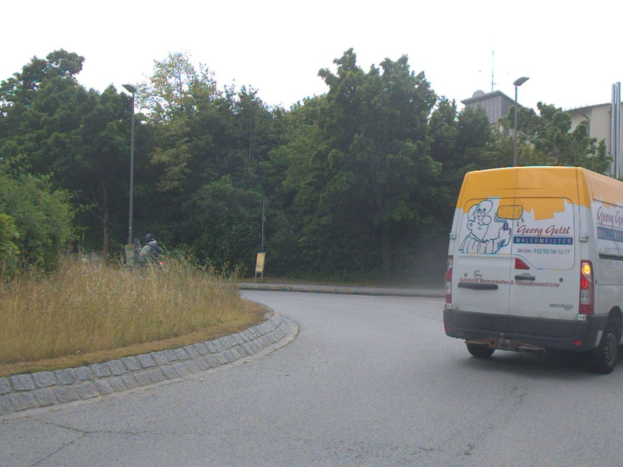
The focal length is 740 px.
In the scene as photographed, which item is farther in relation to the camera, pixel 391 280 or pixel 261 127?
pixel 261 127

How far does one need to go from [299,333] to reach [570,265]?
16.3 feet

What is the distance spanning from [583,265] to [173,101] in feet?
99.6

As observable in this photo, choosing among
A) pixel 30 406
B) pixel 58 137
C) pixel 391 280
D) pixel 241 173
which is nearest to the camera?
pixel 30 406

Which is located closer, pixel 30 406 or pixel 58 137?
pixel 30 406

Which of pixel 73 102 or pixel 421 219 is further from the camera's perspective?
pixel 73 102

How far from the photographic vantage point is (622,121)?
51.7m

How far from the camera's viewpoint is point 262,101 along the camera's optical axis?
38779 mm

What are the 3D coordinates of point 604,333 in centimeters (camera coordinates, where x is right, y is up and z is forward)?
(365, -119, 899)

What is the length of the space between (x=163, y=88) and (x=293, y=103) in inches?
337

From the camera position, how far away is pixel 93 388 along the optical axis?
7.00m

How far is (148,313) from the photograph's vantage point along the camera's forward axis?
994 cm

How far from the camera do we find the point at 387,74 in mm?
30538

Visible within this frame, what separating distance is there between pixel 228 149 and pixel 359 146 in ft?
42.3

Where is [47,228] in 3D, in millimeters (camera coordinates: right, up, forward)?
(-4611, 89, 13213)

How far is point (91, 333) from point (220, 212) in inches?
999

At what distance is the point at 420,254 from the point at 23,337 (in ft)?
83.3

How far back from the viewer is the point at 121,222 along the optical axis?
3928 cm

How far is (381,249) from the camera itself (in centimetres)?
3202

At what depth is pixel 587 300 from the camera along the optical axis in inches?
330

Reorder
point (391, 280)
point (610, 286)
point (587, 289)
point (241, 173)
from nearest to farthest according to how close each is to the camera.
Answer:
point (587, 289) → point (610, 286) → point (391, 280) → point (241, 173)

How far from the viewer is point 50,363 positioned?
7150 mm

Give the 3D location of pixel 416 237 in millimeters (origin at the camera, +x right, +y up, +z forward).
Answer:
(4586, -154, 32104)
